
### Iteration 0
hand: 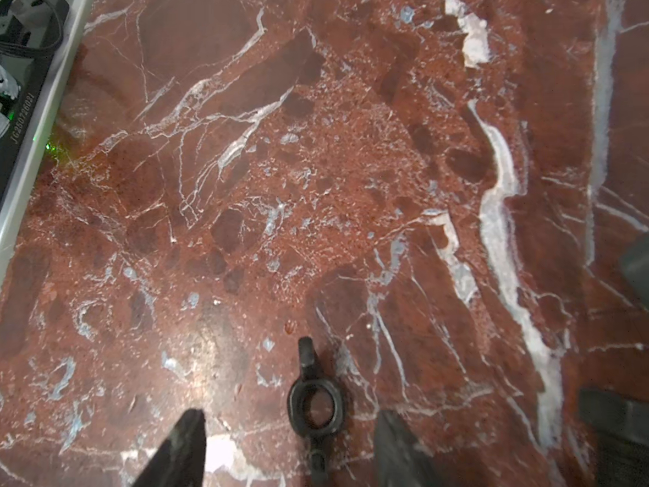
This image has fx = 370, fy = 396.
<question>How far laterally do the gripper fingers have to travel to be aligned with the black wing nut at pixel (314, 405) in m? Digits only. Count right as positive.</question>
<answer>0.012</answer>
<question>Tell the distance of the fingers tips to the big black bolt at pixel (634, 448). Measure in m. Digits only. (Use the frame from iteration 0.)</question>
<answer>0.092</answer>

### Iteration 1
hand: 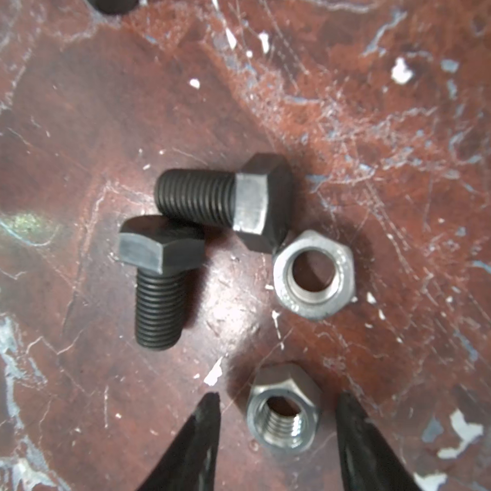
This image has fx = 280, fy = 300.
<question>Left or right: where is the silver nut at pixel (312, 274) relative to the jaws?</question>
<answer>right</answer>

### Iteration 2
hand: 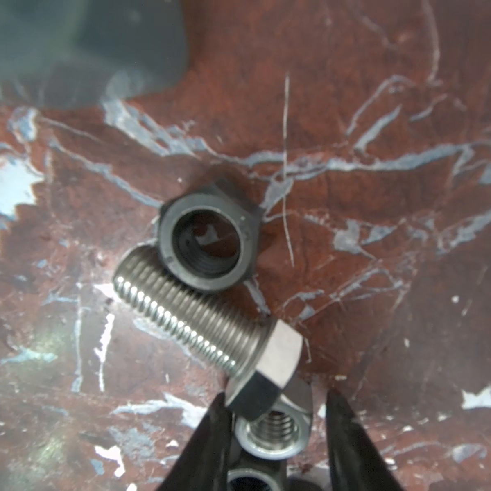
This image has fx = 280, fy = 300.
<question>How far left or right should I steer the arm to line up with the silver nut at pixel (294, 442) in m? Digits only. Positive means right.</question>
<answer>0.007</answer>

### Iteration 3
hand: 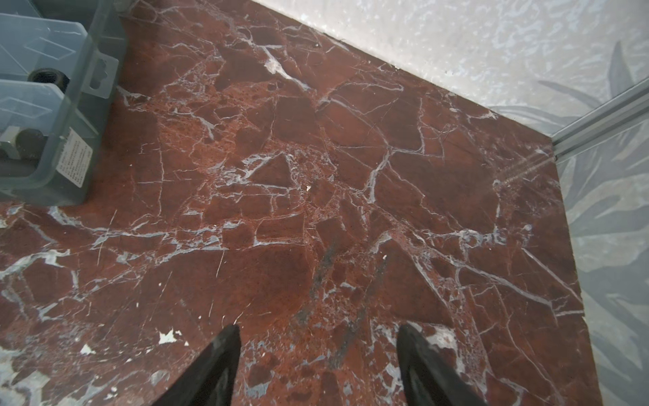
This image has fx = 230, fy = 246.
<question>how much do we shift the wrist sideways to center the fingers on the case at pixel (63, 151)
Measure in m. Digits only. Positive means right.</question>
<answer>-0.180</answer>
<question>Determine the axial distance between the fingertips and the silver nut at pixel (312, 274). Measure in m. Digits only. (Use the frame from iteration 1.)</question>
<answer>0.018</answer>
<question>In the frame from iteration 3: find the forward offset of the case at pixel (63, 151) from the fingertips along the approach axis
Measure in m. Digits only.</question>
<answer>0.103</answer>
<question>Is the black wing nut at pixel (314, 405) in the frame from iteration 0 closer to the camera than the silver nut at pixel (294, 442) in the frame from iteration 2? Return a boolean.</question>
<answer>false</answer>
